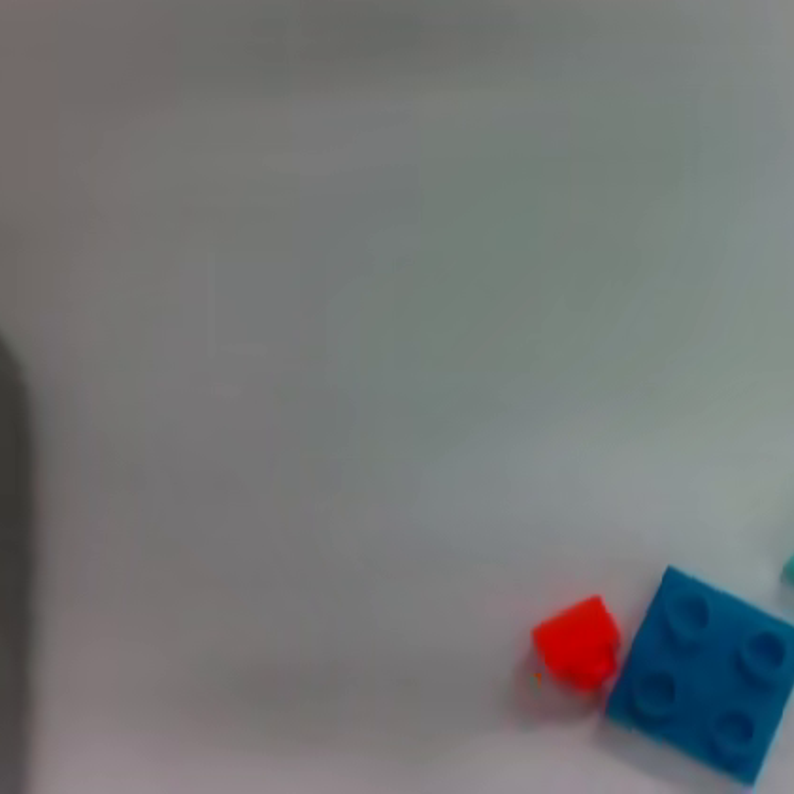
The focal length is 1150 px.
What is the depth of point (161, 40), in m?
0.304
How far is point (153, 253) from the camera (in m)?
0.279
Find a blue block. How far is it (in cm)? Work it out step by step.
Pixel: (711, 670)
Edges: (635, 640), (783, 710)
Apparent span = sqrt((783 - 635)^2 + (710 - 640)^2) = 164 px
Actual span ≈ 3.1 cm
Depth = focal length * actual span / apparent span = 1150 * 3.1 / 164 = 21.7 cm
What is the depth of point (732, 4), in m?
0.299
